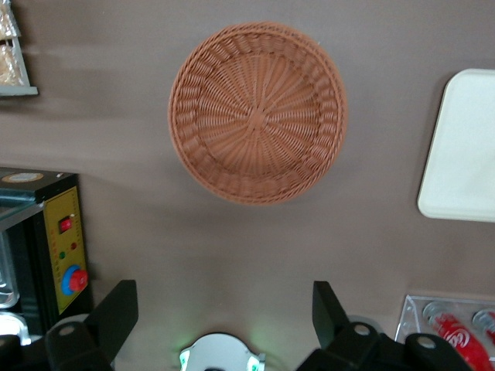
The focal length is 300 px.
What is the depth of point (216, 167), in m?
0.556
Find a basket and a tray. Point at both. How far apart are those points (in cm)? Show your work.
Basket: pixel (257, 113), depth ≈ 53.5 cm
Tray: pixel (462, 147), depth ≈ 54.0 cm
Difference across the image ≈ 37.6 cm
Depth difference = 54.0 - 53.5 = 0.5 cm
Distance = sqrt(difference across the image^2 + depth difference^2) = sqrt(37.6^2 + 0.5^2) = 37.6 cm
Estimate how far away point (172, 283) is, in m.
0.668
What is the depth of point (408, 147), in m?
0.547
